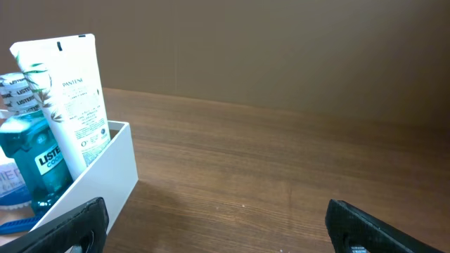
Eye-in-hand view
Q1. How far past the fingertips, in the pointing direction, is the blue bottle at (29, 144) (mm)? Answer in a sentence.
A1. The gripper's remaining advance to be level with the blue bottle at (29, 144) is 123 millimeters.

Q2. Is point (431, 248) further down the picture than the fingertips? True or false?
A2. True.

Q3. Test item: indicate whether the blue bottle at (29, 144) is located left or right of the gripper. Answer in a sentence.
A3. Relative to my fingers, the blue bottle at (29, 144) is on my left.

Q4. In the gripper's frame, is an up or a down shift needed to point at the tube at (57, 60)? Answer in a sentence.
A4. In gripper coordinates, the vertical direction toward the tube at (57, 60) is up.

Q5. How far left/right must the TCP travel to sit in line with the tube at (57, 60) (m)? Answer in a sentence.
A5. With respect to the gripper tips, the lateral displacement of the tube at (57, 60) is 0.154 meters left.

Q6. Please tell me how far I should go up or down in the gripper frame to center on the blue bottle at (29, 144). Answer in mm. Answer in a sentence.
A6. For the arm to point straight at the blue bottle at (29, 144), its up/down shift in the gripper's own frame is 39 millimeters down.

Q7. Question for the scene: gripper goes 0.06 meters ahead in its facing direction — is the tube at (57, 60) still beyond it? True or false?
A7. true

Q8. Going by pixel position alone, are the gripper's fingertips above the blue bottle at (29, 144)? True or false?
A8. False.

